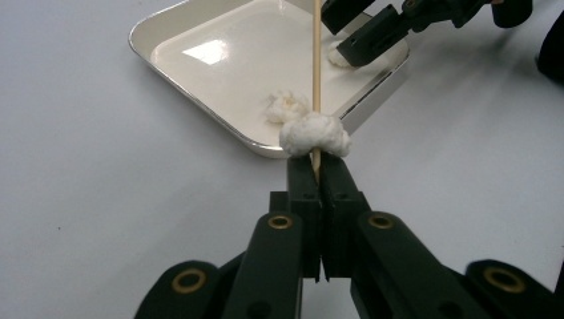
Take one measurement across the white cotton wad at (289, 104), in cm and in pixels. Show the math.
True size ≈ 2.6 cm
Opposite edges: (266, 112), (307, 99)
Size in pixels = √((307 − 266)² + (112 − 99)²) = 43 px
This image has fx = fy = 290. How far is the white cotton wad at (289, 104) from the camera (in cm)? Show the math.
Distance = focal length × true size ÷ size in pixels = 290 × 2.6 ÷ 43 = 17.5 cm
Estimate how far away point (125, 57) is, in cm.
20.0
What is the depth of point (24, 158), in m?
0.149
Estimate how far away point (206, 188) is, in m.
0.148
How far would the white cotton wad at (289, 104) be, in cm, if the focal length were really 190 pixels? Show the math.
Distance = focal length × true size ÷ size in pixels = 190 × 2.6 ÷ 43 = 11.5 cm
